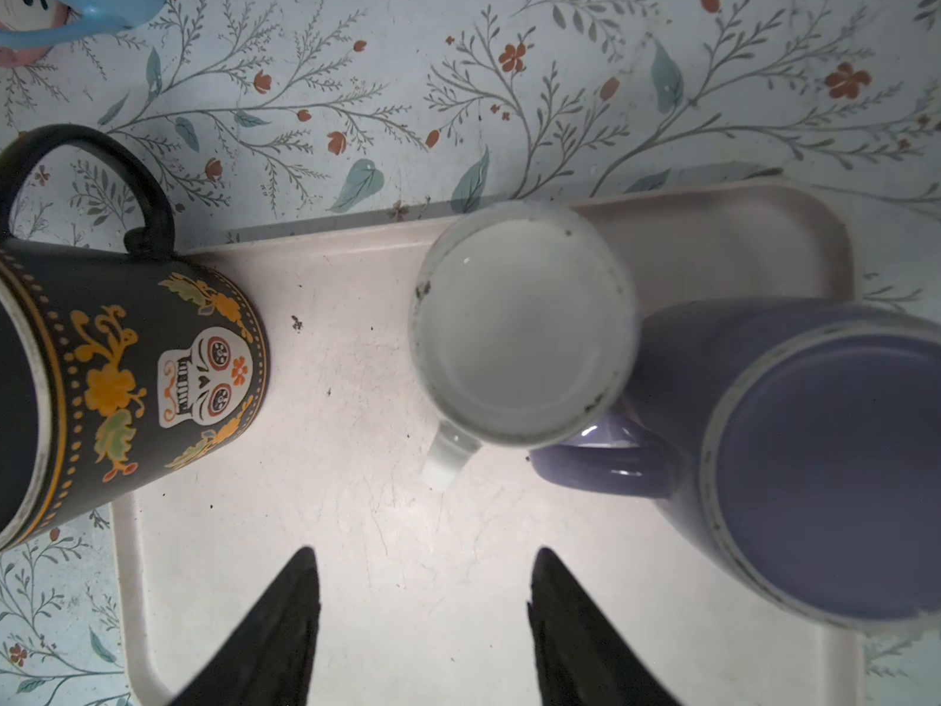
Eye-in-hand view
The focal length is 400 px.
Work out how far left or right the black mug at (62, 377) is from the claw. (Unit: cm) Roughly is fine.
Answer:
left by 11
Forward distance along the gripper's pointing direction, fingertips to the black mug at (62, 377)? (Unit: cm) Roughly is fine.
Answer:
4
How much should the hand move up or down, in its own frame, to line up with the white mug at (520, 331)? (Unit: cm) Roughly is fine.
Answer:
up by 5
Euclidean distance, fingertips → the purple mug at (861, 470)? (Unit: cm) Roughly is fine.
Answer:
11
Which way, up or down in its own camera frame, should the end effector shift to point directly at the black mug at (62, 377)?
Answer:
up
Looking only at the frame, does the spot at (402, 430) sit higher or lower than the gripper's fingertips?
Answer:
higher
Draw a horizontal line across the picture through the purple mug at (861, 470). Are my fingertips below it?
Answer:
yes
